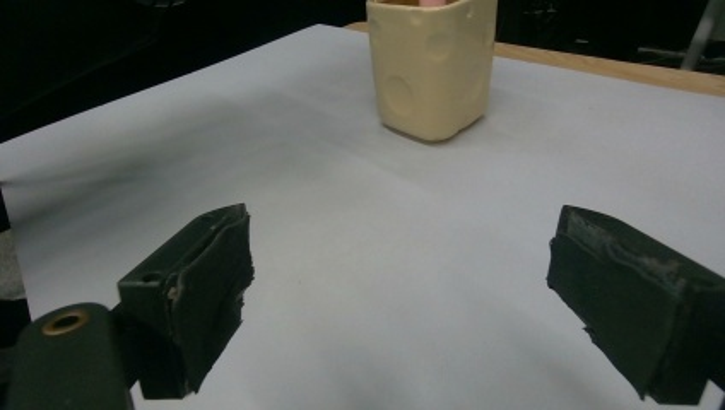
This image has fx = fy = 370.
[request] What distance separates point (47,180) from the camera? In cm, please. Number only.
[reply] 36.5
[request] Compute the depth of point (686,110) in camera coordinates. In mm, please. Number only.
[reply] 312
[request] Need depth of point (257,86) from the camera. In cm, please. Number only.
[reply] 47.7
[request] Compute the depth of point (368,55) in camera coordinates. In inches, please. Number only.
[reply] 19.9
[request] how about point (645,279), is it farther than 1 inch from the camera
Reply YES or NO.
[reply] YES
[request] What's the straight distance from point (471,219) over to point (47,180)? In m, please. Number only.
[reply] 0.404
